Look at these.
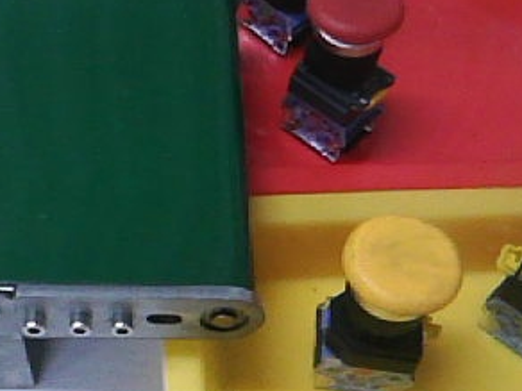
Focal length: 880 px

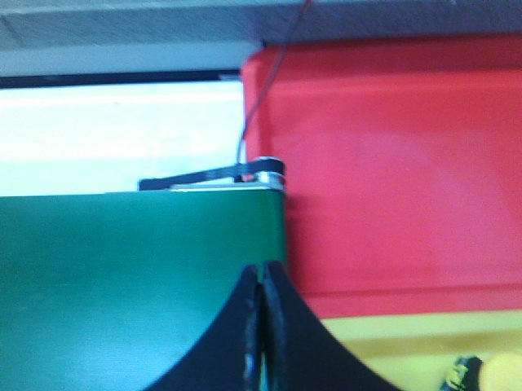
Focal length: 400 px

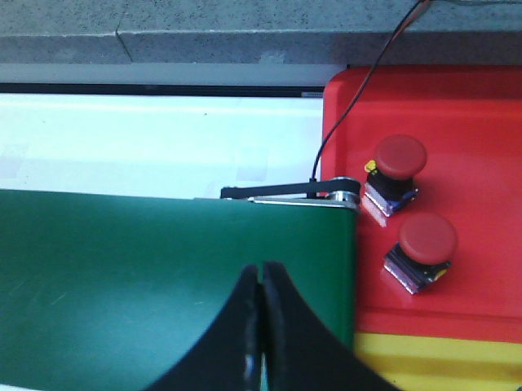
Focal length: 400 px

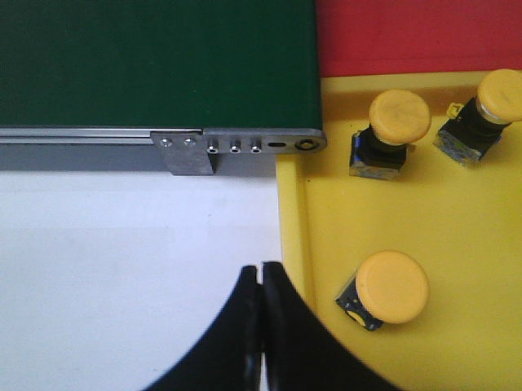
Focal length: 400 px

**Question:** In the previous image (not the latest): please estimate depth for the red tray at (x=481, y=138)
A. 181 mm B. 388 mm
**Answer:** B

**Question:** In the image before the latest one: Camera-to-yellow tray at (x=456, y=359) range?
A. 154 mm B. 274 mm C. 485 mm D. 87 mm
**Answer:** B

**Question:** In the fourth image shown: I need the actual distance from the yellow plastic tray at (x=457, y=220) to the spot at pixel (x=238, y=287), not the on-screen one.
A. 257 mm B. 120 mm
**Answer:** A

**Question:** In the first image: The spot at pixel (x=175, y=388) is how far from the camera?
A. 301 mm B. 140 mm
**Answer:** A

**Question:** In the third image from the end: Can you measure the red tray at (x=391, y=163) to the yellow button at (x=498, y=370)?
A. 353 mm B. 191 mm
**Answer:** B

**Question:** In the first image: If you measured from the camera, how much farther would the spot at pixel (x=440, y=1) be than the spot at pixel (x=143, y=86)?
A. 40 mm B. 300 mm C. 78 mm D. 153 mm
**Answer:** D

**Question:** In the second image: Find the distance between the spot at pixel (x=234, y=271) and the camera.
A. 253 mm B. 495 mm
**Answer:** A

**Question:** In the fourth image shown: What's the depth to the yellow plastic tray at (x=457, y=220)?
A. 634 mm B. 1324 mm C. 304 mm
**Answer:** C

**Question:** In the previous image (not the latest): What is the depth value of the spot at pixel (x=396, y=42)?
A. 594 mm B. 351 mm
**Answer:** B

